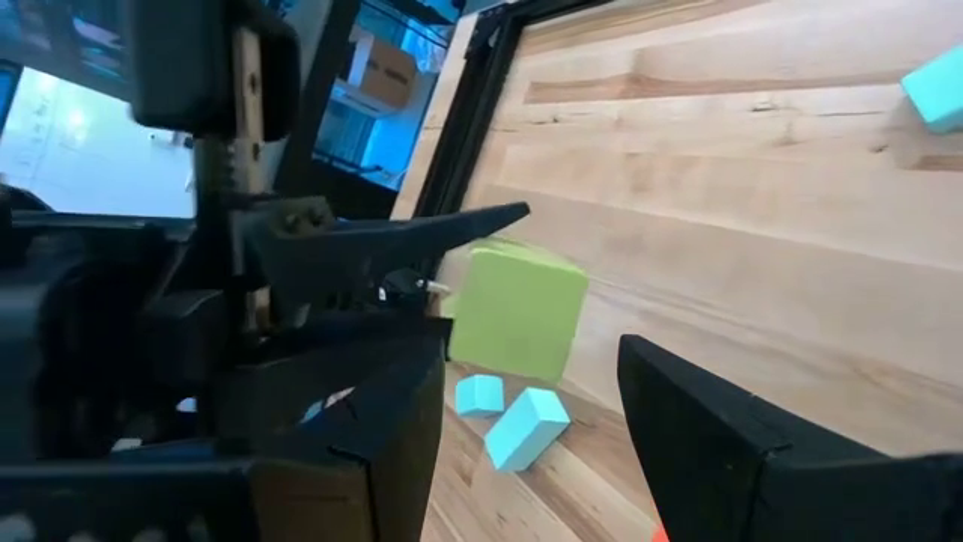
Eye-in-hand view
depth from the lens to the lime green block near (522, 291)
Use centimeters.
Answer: 12.8 cm
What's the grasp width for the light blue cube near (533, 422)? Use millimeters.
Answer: 39 mm
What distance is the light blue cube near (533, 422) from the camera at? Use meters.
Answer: 0.354 m
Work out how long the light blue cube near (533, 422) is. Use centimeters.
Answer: 6.9 cm
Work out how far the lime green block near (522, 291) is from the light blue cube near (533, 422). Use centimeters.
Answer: 25.0 cm
